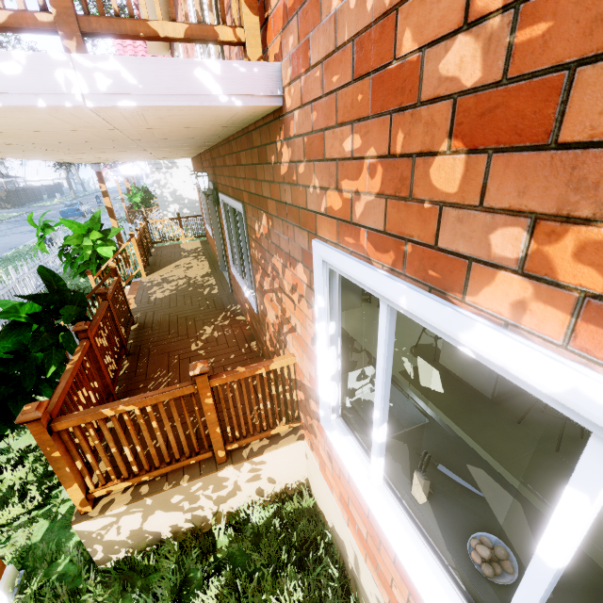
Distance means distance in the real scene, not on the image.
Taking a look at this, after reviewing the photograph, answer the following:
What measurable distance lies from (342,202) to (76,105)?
1344mm

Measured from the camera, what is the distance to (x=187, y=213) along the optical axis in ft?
59.9

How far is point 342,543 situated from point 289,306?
2.01m

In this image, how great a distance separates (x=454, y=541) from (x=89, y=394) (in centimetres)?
329

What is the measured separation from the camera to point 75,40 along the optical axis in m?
1.45

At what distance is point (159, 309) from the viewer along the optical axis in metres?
5.98

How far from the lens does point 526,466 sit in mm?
2605

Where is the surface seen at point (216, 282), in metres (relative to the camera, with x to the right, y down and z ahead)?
(-2.04, -0.46, 7.20)

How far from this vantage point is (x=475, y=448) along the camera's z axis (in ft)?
9.18

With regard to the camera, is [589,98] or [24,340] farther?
[24,340]

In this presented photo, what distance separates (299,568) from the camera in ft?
8.80

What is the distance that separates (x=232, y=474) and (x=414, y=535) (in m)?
1.89

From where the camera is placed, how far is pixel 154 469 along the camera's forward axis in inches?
102

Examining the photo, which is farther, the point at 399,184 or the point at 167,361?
the point at 167,361

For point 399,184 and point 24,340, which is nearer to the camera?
point 399,184

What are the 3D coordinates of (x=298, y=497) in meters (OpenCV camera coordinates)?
(-0.03, 2.05, 3.14)

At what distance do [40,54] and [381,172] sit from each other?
1581 mm

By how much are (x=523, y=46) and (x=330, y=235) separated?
1004 millimetres

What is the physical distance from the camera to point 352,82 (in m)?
1.10

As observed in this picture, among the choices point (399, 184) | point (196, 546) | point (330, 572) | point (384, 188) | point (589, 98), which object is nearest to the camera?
point (589, 98)

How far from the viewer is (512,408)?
3195mm

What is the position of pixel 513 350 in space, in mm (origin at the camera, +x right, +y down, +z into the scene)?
(492, 113, 701)

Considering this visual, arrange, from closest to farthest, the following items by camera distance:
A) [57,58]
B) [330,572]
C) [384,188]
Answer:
[384,188] → [57,58] → [330,572]
